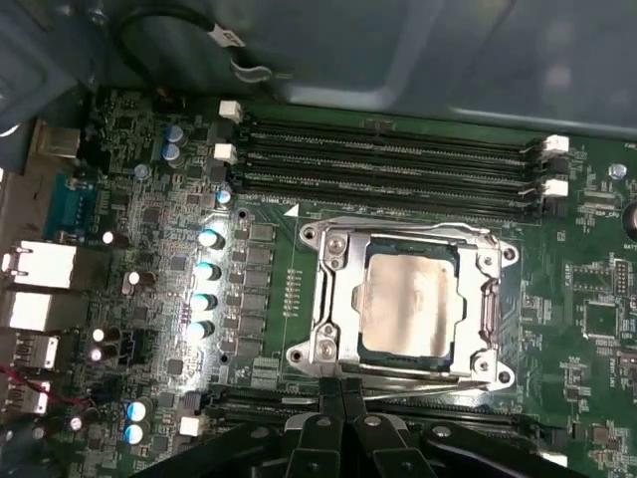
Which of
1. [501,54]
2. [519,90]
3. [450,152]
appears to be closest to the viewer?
[501,54]

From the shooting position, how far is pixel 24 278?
0.151 meters

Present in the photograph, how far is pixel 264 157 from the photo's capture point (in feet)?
0.608

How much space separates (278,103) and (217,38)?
4.6cm

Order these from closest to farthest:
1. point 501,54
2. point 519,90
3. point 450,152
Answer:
point 501,54
point 519,90
point 450,152

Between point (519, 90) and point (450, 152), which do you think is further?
point (450, 152)

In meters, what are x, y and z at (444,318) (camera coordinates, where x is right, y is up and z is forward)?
(0.056, -0.033, 0.172)

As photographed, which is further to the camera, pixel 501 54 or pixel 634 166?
pixel 634 166

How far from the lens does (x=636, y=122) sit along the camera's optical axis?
18.1cm

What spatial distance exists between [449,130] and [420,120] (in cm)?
1.5

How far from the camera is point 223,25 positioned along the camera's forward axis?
14.8 centimetres

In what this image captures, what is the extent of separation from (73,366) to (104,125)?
11.2 cm

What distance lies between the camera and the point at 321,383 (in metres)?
0.151

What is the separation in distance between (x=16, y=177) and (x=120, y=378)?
9.3 cm

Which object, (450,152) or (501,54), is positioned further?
(450,152)

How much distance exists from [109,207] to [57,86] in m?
0.061

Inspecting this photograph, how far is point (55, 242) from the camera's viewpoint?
0.513ft

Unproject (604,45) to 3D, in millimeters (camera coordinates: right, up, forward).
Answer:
(98, 67, 133)

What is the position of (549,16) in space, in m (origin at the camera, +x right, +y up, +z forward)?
(0.073, 0.071, 0.122)

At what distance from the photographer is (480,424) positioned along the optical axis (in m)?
0.169

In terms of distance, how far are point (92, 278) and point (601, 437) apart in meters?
0.234

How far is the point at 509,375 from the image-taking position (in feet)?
0.579

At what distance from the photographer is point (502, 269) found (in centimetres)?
18.3
